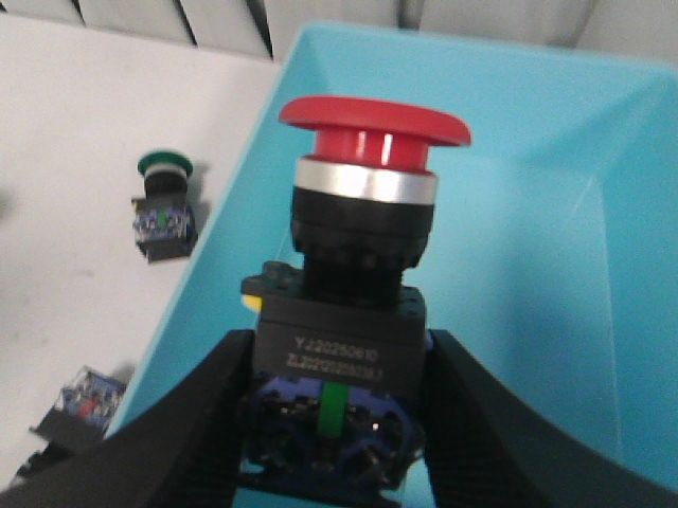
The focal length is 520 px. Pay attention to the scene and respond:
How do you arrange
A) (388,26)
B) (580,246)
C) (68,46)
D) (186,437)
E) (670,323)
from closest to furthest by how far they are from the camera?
(186,437), (670,323), (580,246), (388,26), (68,46)

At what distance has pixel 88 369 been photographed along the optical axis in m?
0.299

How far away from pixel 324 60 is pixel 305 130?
0.051 metres

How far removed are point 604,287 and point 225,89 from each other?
346mm

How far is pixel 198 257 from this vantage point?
0.251 metres

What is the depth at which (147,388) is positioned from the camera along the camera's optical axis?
0.224 m

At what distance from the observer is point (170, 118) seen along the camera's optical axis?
453 millimetres

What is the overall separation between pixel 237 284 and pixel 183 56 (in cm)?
28.8

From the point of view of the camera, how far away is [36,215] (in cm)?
39.7

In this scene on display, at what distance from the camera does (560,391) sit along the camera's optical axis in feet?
1.013

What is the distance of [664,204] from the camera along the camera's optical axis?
28.7 cm

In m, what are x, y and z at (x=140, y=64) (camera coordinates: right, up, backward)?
(-0.182, 0.166, -0.490)

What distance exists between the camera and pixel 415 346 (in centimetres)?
9.3

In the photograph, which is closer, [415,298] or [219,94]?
[415,298]

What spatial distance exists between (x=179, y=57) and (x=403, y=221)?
1.521 ft

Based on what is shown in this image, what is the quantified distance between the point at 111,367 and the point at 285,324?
27.8cm

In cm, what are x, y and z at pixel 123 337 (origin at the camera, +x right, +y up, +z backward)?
(-13.8, -6.2, -34.2)

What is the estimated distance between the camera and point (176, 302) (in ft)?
0.780

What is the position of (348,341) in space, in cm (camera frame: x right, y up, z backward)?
(0.2, -1.8, -9.3)

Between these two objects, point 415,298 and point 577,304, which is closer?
point 415,298

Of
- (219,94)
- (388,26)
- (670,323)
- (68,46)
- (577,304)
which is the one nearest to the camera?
(670,323)

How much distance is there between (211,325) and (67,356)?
122 millimetres

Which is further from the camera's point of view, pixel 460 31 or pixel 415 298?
pixel 460 31
